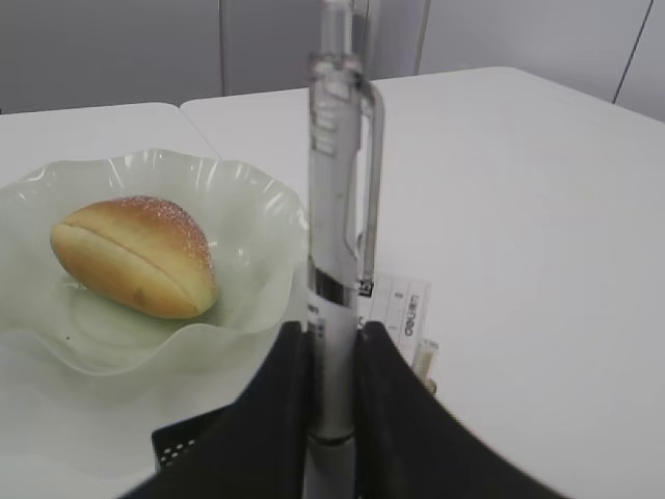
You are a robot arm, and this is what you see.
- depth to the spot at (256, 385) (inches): 3.5
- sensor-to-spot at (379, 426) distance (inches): 3.0
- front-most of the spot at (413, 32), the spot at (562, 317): spot at (562, 317)
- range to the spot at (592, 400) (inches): 11.7
